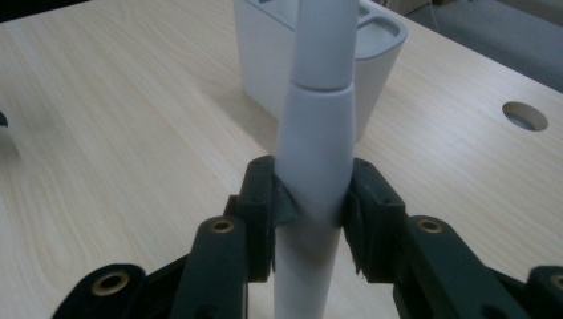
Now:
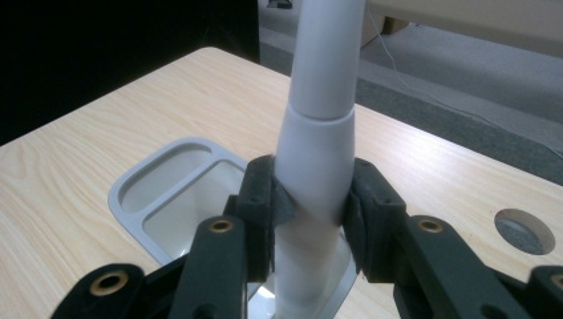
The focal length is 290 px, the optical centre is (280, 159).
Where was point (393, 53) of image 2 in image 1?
[439, 24]
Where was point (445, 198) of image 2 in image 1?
[465, 86]
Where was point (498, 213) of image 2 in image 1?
[507, 103]
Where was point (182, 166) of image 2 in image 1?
out of view
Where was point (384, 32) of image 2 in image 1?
[434, 2]
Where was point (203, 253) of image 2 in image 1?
on the gripper
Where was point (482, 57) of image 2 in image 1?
[531, 43]
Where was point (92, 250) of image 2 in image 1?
[182, 68]
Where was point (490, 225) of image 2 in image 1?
[498, 108]
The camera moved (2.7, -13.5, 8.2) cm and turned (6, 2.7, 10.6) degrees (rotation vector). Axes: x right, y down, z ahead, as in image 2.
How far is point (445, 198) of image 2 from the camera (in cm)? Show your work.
In image 1: (465, 86)
Lens distortion: small
With the camera's turn undone = (465, 86) rotated by (-6, -2.7, -10.6) degrees = (429, 89)
Disparity in y = 89 − 198 = -109 px
Pixels from centre = 89 − 159 = -70 px
Depth = (focal length × move down − pixels from centre × move ahead) / disparity = (290 × (-13.5) − (-70) × 8.2) / (-109) = (-3915 − (-574)) / (-109) = -3341 / (-109) = 30.7 cm
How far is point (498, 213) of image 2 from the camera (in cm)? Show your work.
In image 1: (507, 103)
Lens distortion: small
With the camera's turn undone = (507, 103) rotated by (-6, -2.7, -10.6) degrees = (471, 98)
Disparity in y = 98 − 213 = -115 px
Pixels from centre = 98 − 159 = -61 px
Depth = (focal length × move down − pixels from centre × move ahead) / disparity = (290 × (-13.5) − (-61) × 8.2) / (-115) = (-3915 − (-500.2)) / (-115) = -3414.8 / (-115) = 29.7 cm
